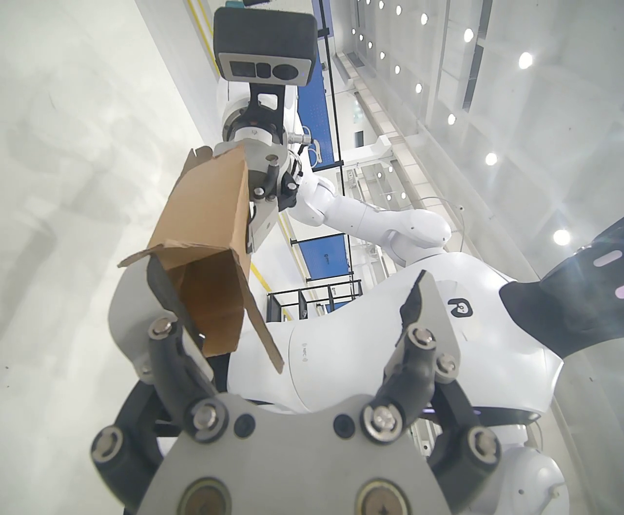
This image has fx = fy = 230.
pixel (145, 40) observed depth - 16.7 inches
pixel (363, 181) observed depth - 227.8 inches
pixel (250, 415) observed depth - 2.3 inches
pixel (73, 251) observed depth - 10.1 inches
